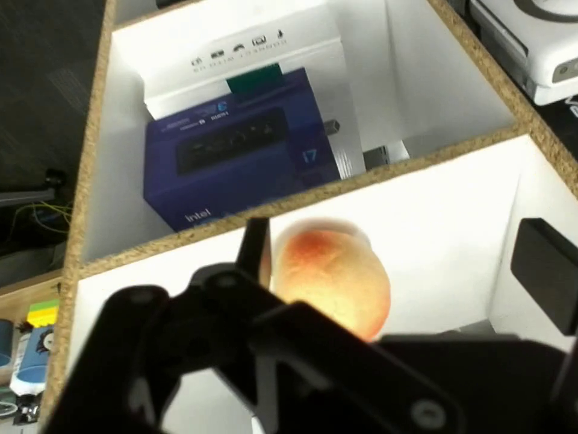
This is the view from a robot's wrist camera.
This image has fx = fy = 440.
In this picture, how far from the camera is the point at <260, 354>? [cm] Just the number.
9.4

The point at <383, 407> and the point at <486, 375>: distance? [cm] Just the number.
2.8

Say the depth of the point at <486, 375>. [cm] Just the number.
8.2

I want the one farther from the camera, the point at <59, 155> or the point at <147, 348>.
point at <59, 155>

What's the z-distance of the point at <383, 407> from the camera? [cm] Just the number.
6.7

